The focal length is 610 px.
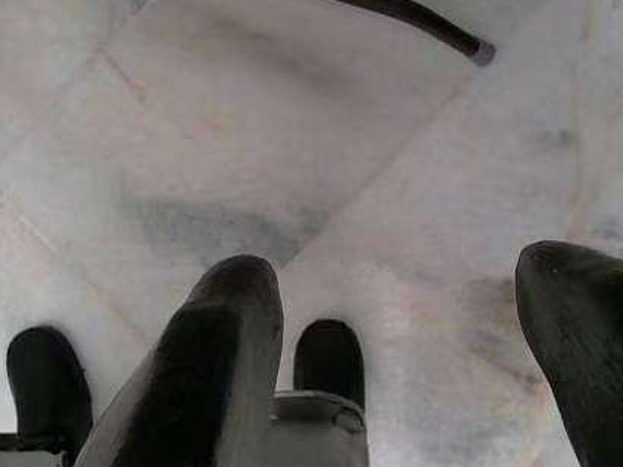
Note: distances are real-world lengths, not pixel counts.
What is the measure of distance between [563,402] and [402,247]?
0.559 m

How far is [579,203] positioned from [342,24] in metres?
0.321

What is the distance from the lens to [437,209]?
644 mm

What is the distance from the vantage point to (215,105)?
671 mm

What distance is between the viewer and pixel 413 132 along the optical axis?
65.2 centimetres

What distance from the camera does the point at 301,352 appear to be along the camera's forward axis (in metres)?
0.627

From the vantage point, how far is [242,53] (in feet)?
2.209

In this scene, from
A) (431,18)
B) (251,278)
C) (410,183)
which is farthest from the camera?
(410,183)

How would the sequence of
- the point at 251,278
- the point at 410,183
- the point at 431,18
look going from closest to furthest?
the point at 251,278 < the point at 431,18 < the point at 410,183

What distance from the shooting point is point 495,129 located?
64.7 centimetres

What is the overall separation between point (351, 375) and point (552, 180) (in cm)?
29.4

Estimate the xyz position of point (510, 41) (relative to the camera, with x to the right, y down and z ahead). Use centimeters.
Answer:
(21.9, -21.1, 65.4)

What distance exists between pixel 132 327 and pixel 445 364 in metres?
0.328

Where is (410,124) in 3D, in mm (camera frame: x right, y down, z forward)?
(108, -117, 653)

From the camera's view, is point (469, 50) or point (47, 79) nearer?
point (469, 50)

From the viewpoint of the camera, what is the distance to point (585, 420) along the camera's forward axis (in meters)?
0.079

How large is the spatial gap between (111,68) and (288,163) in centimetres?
22.7

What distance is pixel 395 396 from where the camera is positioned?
631 mm

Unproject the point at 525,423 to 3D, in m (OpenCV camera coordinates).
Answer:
(0.217, 0.193, 0.619)

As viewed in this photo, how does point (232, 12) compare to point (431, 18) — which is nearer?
point (431, 18)

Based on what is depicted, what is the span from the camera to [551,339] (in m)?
0.089

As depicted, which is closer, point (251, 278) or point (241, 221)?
point (251, 278)

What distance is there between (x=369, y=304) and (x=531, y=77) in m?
0.302
